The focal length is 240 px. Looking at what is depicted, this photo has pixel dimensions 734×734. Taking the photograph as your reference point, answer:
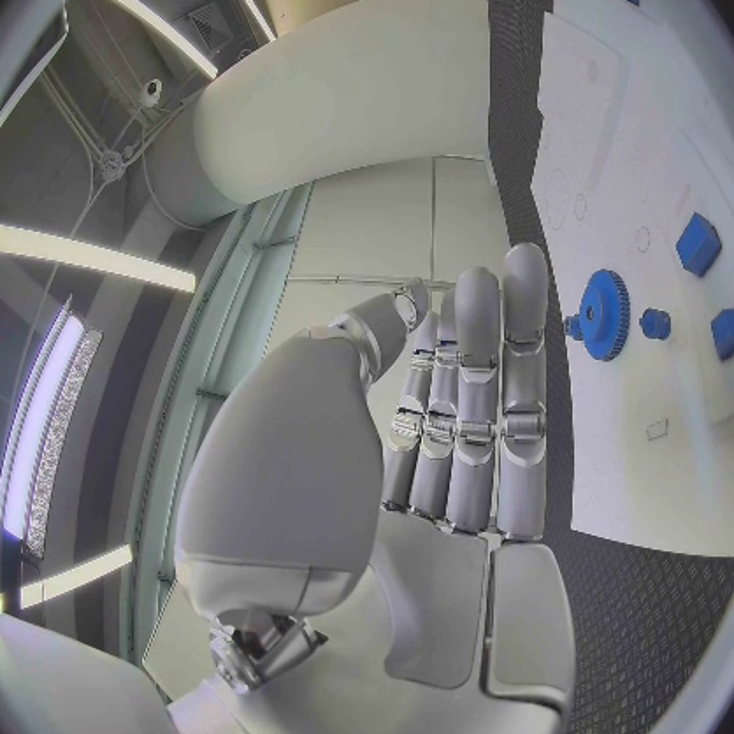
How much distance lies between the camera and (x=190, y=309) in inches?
59.26

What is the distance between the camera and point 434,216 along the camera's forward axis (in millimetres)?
1285

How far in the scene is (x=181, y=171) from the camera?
112.4cm

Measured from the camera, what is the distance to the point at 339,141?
3.221ft

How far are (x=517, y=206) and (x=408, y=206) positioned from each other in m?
1.141

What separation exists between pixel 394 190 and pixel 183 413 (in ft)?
6.798

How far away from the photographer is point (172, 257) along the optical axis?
4.866 ft

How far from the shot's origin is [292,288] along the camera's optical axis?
143.3 cm

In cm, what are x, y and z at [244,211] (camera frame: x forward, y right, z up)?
(172.3, -103.0, 106.6)

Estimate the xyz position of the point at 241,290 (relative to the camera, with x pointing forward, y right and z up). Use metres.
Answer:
(1.836, -1.065, 0.526)

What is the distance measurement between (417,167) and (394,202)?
0.305 meters

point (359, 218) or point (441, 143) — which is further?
point (359, 218)

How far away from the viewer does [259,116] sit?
889 mm

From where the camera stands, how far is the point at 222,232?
1.566 m

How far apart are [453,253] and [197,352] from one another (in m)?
1.916

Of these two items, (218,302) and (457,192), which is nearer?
(457,192)

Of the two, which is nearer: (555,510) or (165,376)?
(555,510)
